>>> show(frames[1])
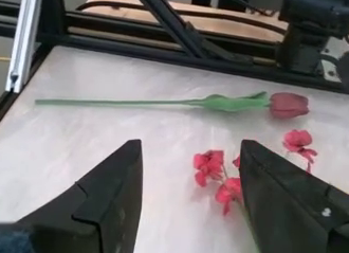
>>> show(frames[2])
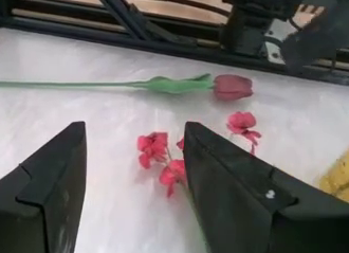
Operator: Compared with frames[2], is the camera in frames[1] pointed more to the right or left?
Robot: Left
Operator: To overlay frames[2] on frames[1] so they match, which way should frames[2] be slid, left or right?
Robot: Right
